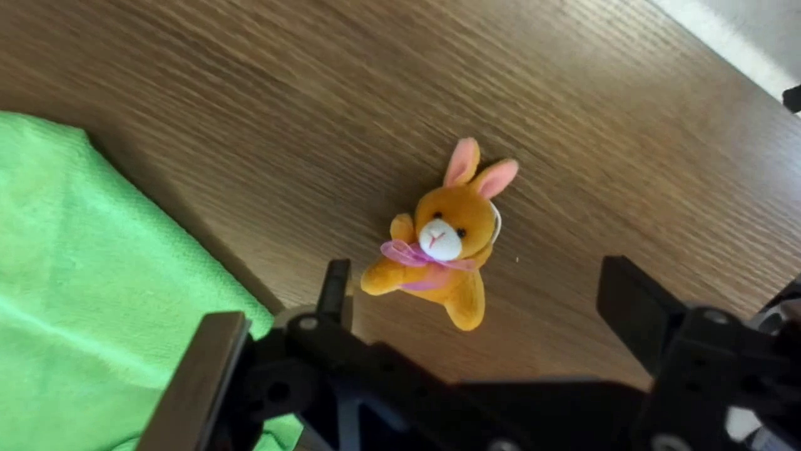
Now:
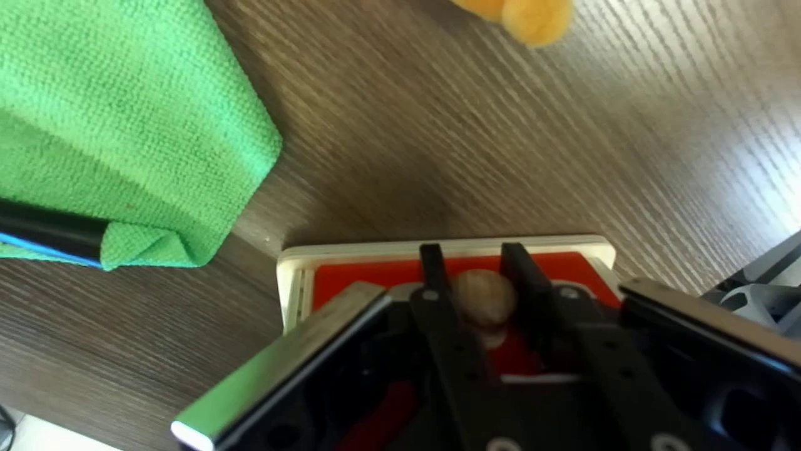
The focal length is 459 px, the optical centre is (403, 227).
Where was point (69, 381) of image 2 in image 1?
out of view
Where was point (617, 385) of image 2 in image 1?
on the gripper
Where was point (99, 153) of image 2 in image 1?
hidden
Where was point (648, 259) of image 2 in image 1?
hidden
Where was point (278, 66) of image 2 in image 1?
hidden
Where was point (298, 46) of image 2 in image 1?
hidden
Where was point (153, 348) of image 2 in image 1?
out of view
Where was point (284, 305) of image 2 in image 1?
out of view
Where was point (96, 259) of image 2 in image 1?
out of view
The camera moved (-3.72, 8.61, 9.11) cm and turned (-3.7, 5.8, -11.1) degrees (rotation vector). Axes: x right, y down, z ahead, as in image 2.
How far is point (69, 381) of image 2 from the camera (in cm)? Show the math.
In image 1: out of view, so can't triangulate
Depth ≈ 23.6 cm
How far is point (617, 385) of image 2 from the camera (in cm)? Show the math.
In image 1: it moves with the camera, so can't triangulate
Depth ≈ 8.4 cm
